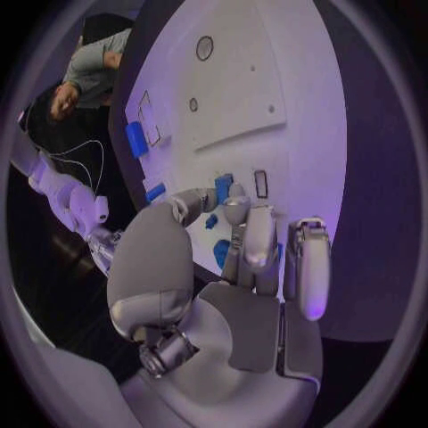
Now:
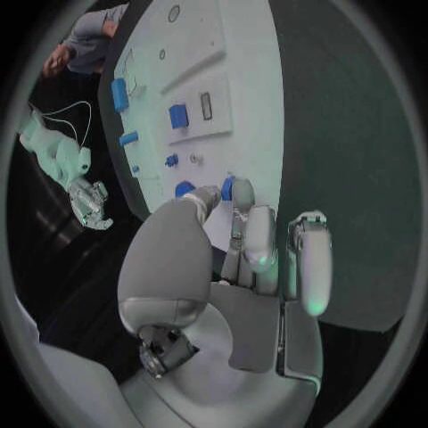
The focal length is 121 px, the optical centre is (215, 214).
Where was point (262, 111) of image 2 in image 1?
[320, 198]
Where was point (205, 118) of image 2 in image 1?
[258, 195]
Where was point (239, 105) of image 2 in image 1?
[297, 188]
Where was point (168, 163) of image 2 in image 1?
[207, 226]
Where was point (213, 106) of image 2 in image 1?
[270, 187]
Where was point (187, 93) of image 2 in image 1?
[235, 163]
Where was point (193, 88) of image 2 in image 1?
[242, 159]
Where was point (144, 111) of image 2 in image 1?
[172, 165]
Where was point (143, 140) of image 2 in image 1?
[171, 194]
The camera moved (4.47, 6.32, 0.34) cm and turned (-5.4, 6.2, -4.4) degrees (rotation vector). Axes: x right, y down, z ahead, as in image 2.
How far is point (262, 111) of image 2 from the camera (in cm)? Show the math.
In image 1: (320, 198)
Lens distortion: too large to triangulate
Depth by eye ≈ 9.3 cm
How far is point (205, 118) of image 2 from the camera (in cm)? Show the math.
In image 1: (258, 195)
Lens distortion: too large to triangulate
Depth by eye ≈ 11.9 cm
